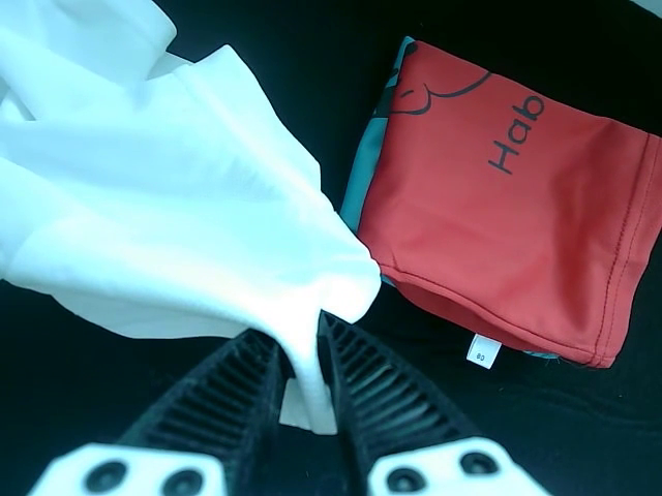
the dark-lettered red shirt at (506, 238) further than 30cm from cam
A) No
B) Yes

A

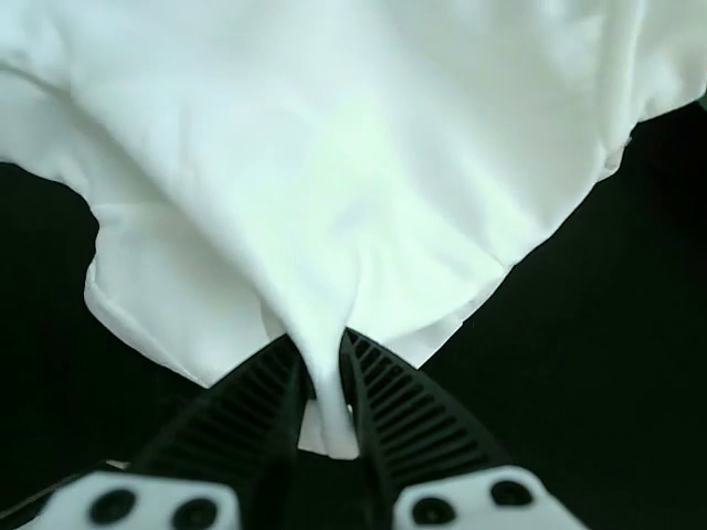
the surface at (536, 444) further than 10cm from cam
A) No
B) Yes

B

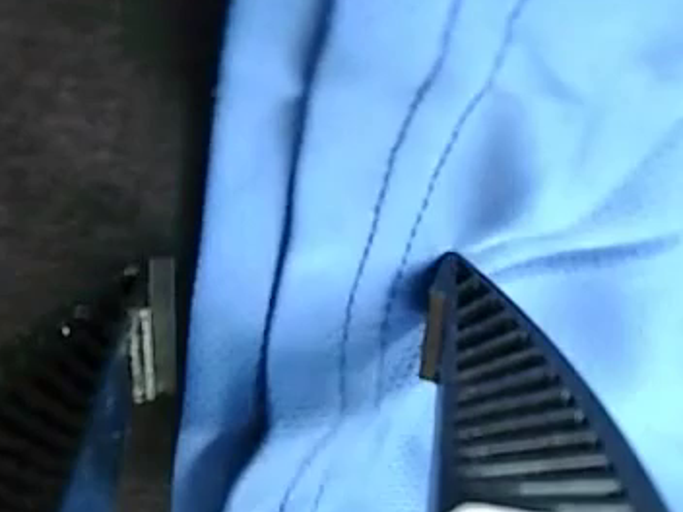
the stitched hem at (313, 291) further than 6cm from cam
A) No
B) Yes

B

